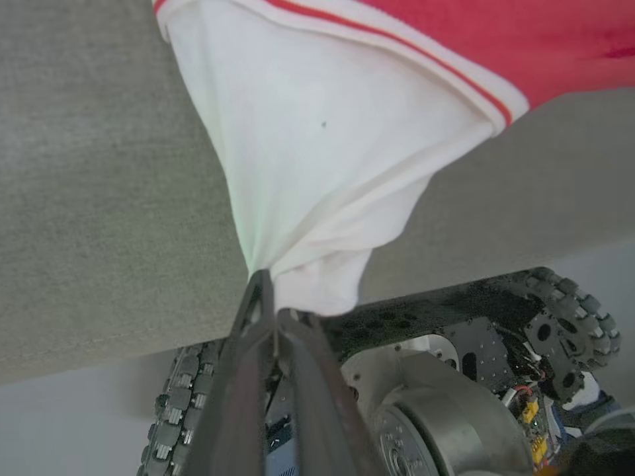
Q1. Tell me how far into the scene the point at column 598, row 114 sits, measured from the camera. Reply in plain English.
A1. That's 194mm.

Q2. Tell me how far into the scene the point at column 167, row 279 sits, measured from the camera. Reply in plain English.
A2. That's 146mm.

Q3. Tell me how far into the scene the point at column 530, row 131 sits, measured from the camera. Reply in plain English.
A3. That's 185mm.

Q4. Tell me how far into the scene the point at column 142, row 94 sits, measured from the camera. Reply in plain English.
A4. That's 117mm.

Q5. Tell me how far into the scene the point at column 0, row 311 sits, measured from the camera. Reply in plain English.
A5. That's 127mm.

Q6. Tell me how far into the scene the point at column 273, row 168 sits, measured from the camera. Reply in plain English.
A6. That's 115mm.

Q7. Could you estimate how far the point at column 505, row 258 is from the camera? Reply in plain English.
A7. Approximately 224mm.

